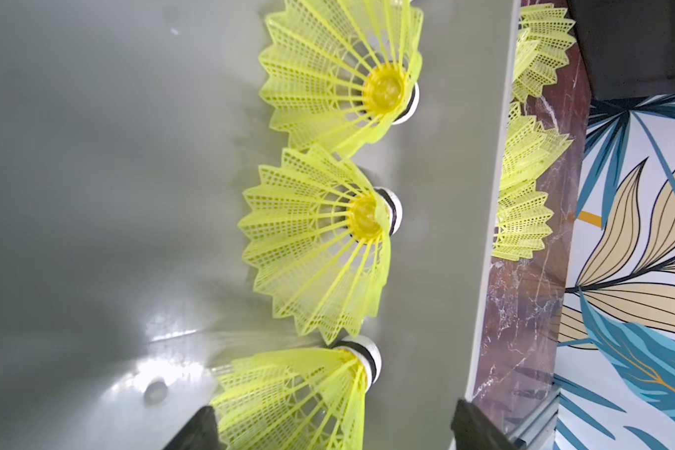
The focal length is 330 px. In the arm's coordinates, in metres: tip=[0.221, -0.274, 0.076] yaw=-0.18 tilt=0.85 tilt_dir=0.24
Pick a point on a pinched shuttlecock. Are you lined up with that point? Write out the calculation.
Pinched shuttlecock: at (342, 62)
Spot straight below the gripper: (232, 346)
Gap right in the picture: about 0.043 m
Gap up in the picture: about 0.105 m
Picture right, in the arm's axes = (cos(yaw), sin(yaw)) = (cos(-0.18), sin(-0.18)) = (0.984, -0.179)
Picture up, in the arm's axes = (-sin(yaw), cos(yaw)) = (0.179, 0.984)
Move = gap right * picture right + gap up * picture up = 0.043 * (0.984, -0.179) + 0.105 * (0.179, 0.984) = (0.061, 0.096) m
New position = tip + move = (0.221, -0.274) + (0.061, 0.096) = (0.282, -0.178) m
Distance to move = sqrt(0.061^2 + 0.096^2) = 0.114 m
Lined up (within 0.02 m)? 0.114 >= 0.02, so no
